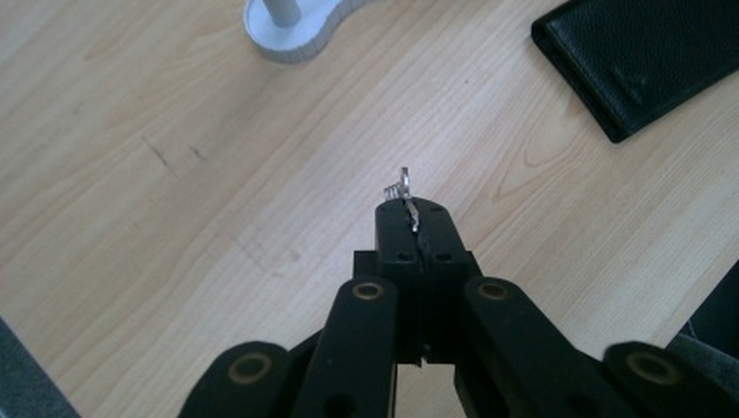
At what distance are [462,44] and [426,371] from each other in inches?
8.37

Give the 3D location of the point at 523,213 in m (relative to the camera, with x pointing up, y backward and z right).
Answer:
(-0.003, -0.234, 0.097)

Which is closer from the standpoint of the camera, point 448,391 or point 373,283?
point 373,283

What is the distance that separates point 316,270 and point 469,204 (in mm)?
105

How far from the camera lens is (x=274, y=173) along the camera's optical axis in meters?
0.25

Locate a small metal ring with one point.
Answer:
(401,185)

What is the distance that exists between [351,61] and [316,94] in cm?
3.3

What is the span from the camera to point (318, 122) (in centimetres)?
25.3

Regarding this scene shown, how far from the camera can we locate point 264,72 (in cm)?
26.1

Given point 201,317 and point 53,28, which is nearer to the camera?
point 201,317

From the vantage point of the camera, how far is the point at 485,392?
0.219 feet

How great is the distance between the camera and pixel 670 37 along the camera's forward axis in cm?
22.9

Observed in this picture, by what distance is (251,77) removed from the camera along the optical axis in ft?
0.86

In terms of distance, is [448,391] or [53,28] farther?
[53,28]

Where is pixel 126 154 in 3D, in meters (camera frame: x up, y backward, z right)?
(0.038, -0.259, -0.167)

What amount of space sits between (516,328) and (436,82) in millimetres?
216

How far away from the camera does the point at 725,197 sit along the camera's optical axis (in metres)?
0.23

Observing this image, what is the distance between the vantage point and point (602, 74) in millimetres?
229
